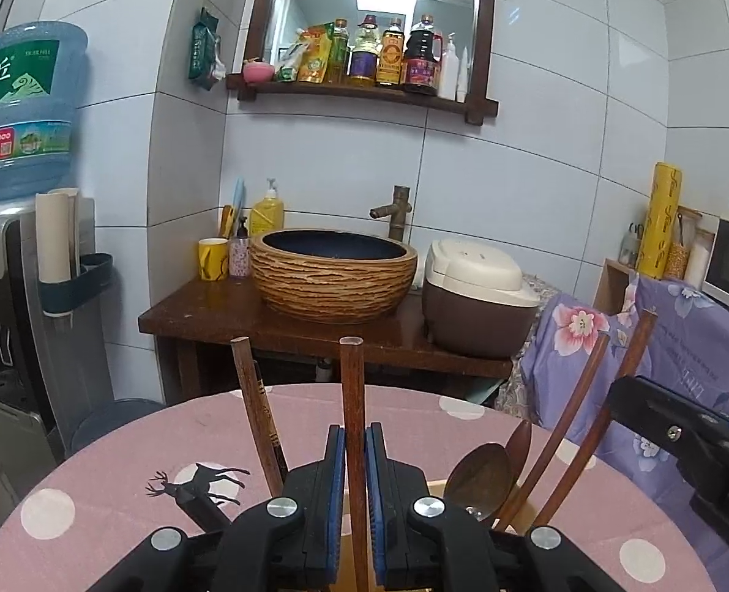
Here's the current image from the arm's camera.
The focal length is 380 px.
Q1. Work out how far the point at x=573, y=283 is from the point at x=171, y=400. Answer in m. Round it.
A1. Roughly 1.28 m

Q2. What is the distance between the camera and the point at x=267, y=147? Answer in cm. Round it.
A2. Roughly 103 cm

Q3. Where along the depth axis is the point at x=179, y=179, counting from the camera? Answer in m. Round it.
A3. Roughly 0.81 m

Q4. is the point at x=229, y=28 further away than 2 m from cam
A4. No

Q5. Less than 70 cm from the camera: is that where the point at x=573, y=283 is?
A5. No

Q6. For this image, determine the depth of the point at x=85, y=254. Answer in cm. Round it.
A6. Roughly 69 cm

